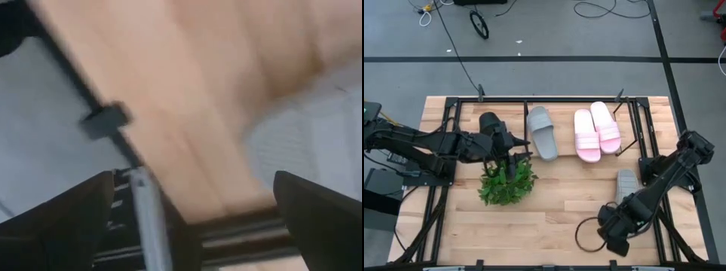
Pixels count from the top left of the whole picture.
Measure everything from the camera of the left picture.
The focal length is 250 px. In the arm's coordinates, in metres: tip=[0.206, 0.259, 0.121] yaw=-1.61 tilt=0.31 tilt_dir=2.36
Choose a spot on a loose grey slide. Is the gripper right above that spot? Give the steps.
Loose grey slide: at (343, 143)
Spot straight below the gripper: (217, 78)
Error right in the picture ≈ 0.086 m
Error up in the picture ≈ -0.013 m
Picture right, in the arm's axes = (cos(yaw), sin(yaw)) = (cos(-1.61), sin(-1.61)) = (-0.039, -0.999)
Picture up, in the arm's axes = (-sin(yaw), cos(yaw)) = (0.999, -0.039)
Move = error right × picture right + error up × picture up = 0.086 × (-0.039, -0.999) + (-0.013) × (0.999, -0.039) = (-0.016, -0.085) m
New position = tip + move = (0.206, 0.259) + (-0.016, -0.085) = (0.190, 0.174) m
Length of the move = √((-0.016)² + (-0.085)²) = 0.086 m
Lined up (within 0.02 m)? 0.086 ≥ 0.02, so no
